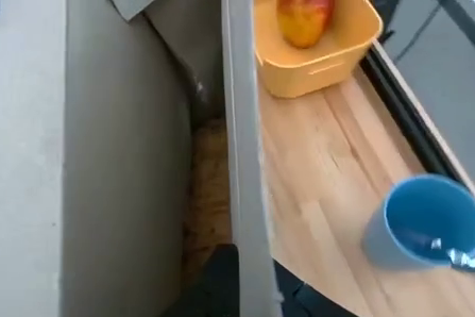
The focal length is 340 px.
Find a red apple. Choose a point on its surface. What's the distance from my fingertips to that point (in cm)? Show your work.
Where the fingertips would meet: pixel (241, 252), depth ≈ 10.9 cm
Red apple: pixel (306, 20), depth ≈ 43.3 cm
Ahead = object depth - fingertip depth = 43.3 - 10.9 = 32.4 cm
Right of the fingertips ≈ 11.4 cm
Down from the fingertips ≈ -23.8 cm
Total distance = sqrt(ahead^2 + right^2 + down^2) = sqrt(32.4^2 + 11.4^2 + (-23.8)^2) = 41.8 cm
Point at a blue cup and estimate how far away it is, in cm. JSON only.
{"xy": [424, 224], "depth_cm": 34.2}
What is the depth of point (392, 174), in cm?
41.2
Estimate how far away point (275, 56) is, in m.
0.48
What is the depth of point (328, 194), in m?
0.41
